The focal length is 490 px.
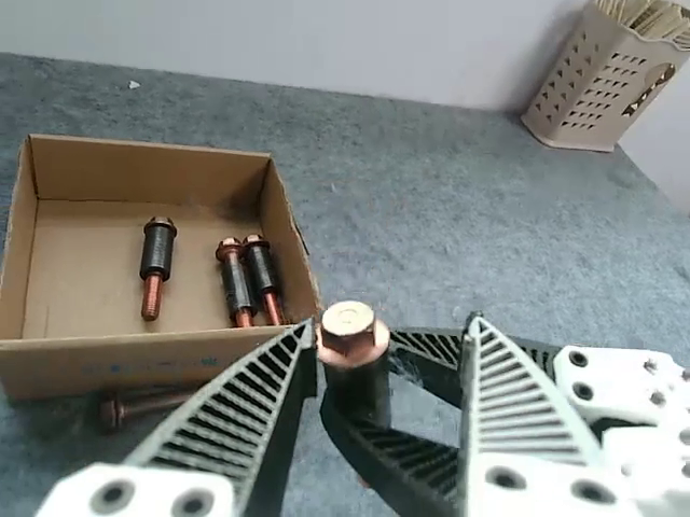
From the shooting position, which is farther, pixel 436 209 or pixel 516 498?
pixel 436 209

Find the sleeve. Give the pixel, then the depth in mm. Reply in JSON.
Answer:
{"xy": [361, 391], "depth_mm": 131}

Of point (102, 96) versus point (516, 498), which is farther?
point (102, 96)

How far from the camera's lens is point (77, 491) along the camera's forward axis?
0.232 ft

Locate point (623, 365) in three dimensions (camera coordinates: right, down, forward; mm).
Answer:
(77, 29, 134)

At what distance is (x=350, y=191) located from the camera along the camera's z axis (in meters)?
0.44

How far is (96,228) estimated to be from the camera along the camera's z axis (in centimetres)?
32.0

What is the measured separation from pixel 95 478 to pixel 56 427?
0.20 metres

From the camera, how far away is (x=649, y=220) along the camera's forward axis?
595mm

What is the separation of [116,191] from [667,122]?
83.8 cm

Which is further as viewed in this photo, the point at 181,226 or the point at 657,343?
the point at 657,343

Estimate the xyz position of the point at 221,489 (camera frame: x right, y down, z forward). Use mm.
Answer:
(-18, 34, 72)

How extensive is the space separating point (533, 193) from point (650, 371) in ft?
1.47

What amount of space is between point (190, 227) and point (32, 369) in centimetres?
15.0

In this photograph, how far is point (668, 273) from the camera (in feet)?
1.73

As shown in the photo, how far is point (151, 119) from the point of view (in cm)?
41.7

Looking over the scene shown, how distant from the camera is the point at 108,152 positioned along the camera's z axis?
1.017 ft

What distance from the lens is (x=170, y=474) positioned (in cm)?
7.6
